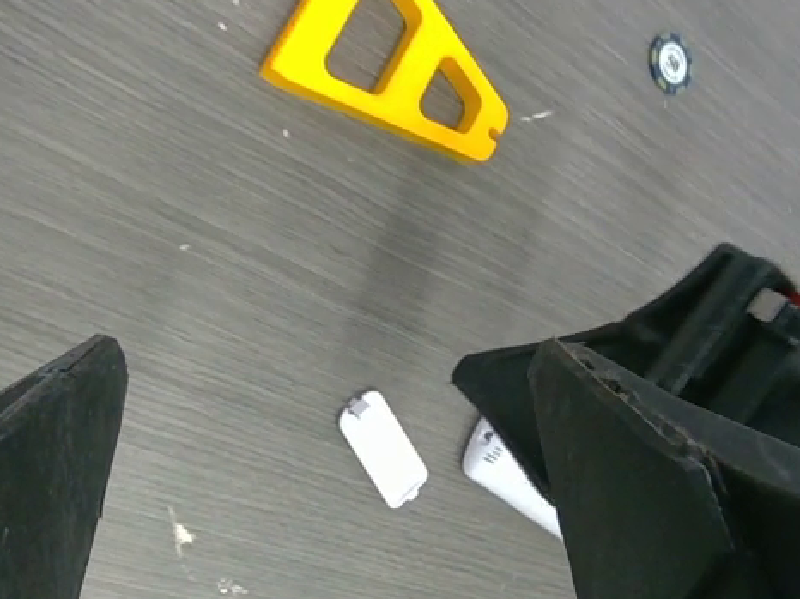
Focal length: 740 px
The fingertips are 191 mm off the work surface.
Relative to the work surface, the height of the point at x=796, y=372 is 198 mm.
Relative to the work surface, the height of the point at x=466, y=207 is 0 mm.
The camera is 323 mm above the work surface.
